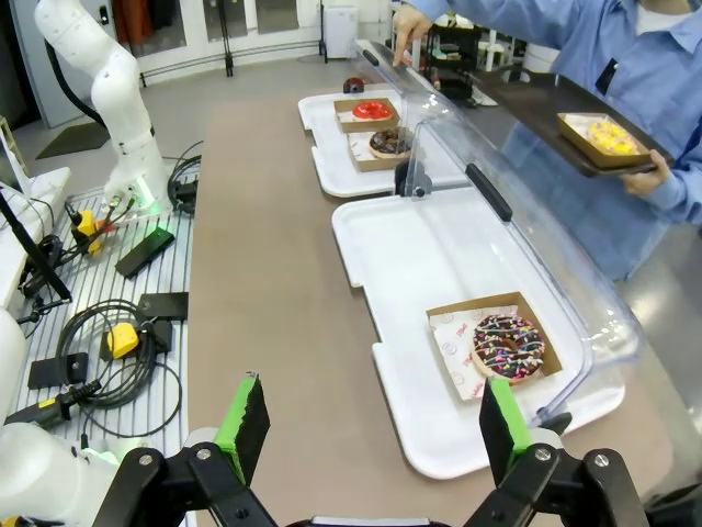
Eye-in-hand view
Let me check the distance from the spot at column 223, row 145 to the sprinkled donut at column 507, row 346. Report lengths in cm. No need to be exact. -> 76 centimeters
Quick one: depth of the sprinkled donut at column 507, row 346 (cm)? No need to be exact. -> 45 centimeters
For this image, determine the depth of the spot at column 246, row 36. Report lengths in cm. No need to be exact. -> 345 centimeters
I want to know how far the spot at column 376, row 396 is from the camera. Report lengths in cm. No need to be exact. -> 46 centimeters
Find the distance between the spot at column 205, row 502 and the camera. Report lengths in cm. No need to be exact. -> 9 centimeters
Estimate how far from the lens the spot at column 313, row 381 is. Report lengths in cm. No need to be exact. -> 47 centimeters
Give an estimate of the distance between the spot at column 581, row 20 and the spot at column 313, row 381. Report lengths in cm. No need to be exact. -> 77 centimeters
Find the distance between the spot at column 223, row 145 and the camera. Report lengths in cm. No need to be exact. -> 88 centimeters
